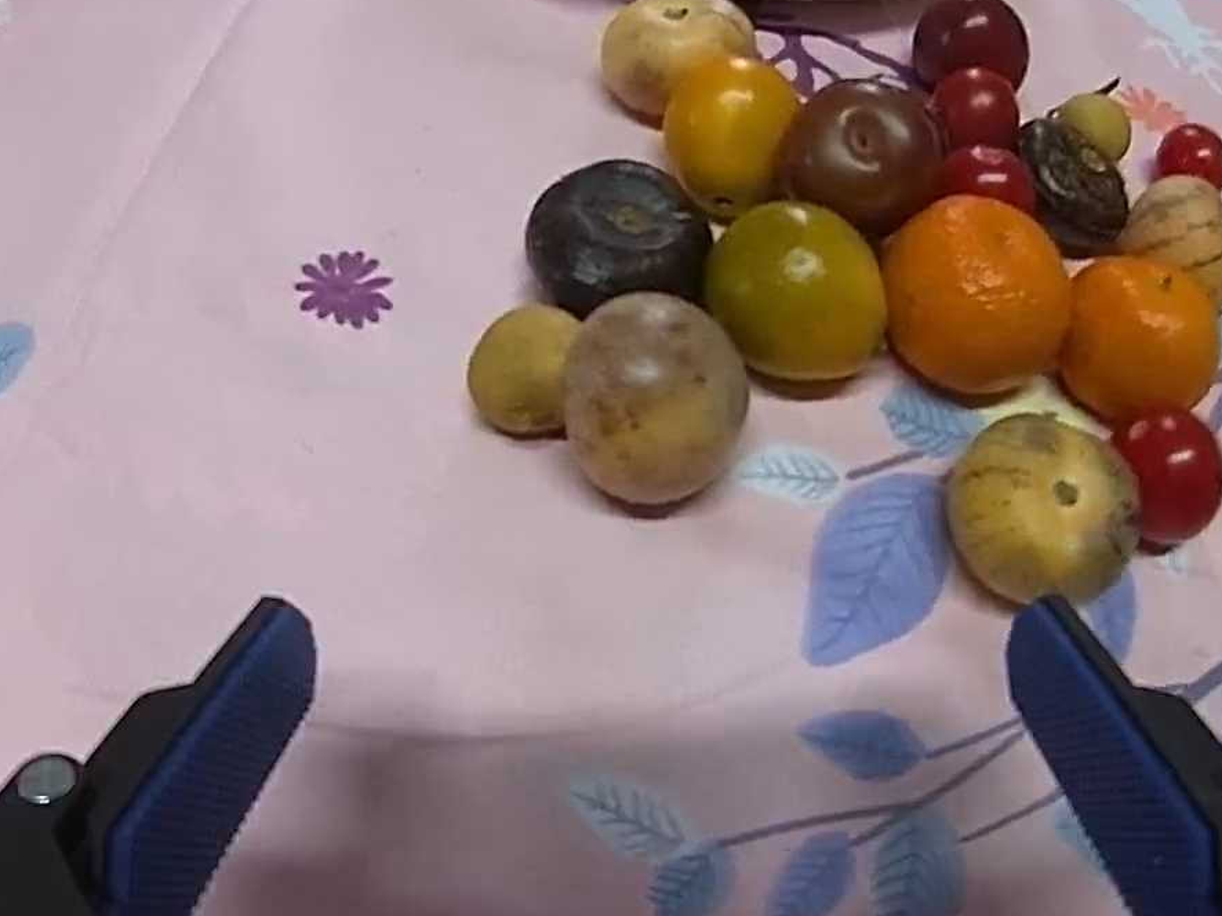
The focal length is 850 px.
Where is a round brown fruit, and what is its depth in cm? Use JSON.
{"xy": [654, 375], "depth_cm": 15.2}
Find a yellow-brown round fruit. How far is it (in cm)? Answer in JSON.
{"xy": [1044, 506], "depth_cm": 15.0}
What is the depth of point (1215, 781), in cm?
6.4
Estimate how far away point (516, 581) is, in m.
0.162
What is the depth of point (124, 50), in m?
0.260
